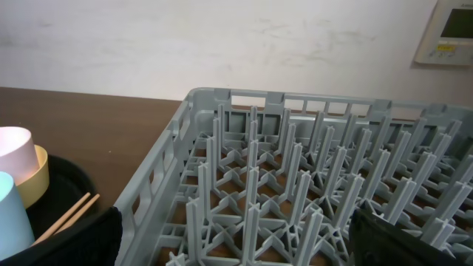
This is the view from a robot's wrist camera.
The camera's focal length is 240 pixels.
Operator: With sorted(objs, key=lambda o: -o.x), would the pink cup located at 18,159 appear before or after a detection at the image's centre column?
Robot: after
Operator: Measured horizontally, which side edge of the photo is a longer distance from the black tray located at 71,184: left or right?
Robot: right
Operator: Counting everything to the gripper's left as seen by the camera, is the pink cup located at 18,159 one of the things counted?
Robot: yes
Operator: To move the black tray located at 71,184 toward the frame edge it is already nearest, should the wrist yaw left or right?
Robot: right
